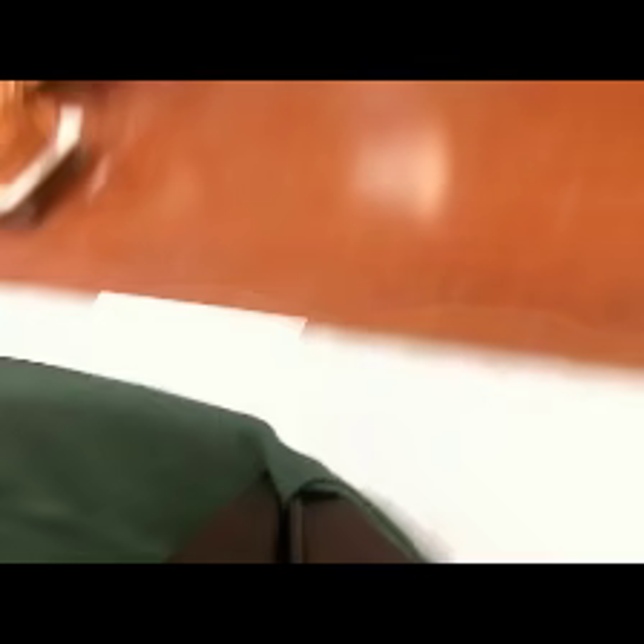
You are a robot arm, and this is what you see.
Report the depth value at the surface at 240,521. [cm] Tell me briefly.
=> It's roughly 15.0 cm from the lens.
